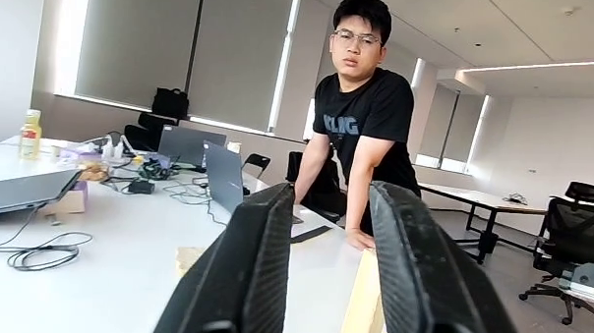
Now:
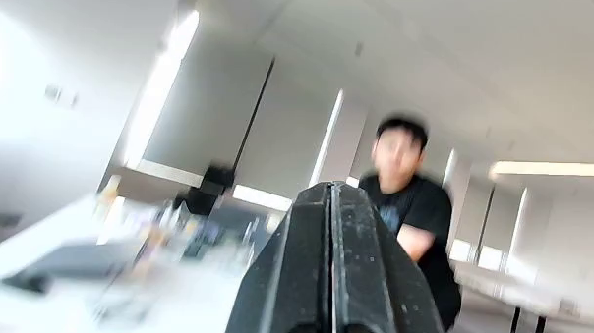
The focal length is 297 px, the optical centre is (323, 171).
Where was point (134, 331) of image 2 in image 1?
[63, 268]
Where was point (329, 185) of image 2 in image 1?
moved
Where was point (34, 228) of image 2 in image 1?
out of view
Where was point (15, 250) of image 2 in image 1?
out of view
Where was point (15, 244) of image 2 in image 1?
out of view
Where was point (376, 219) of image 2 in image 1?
on the gripper
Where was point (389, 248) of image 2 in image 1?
on the gripper
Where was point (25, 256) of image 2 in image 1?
out of view
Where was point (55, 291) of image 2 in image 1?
out of view
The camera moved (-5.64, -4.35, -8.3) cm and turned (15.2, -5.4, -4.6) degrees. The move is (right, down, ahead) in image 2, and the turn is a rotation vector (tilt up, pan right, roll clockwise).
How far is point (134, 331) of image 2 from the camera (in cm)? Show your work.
Same point in image 1: (63, 268)
Lens distortion: small
Corrected for the turn = (63, 268) rotated by (-15.2, 5.4, 4.6) degrees = (72, 331)
Shift in x = 72 − 134 = -62 px
Pixels from centre = 72 − 323 = -251 px
Depth = (focal length × move right − pixels from centre × move ahead) ÷ shift = (297 × (-5.64) − (-251) × (-8.3)) ÷ (-62) = (-1675.08 − 2083.3) ÷ (-62) = -3758.38 ÷ (-62) = 60.6 cm
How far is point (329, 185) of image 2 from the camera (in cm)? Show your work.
Same point in image 1: it moved, so can't triangulate
Estimated depth ≈ 9.3 cm
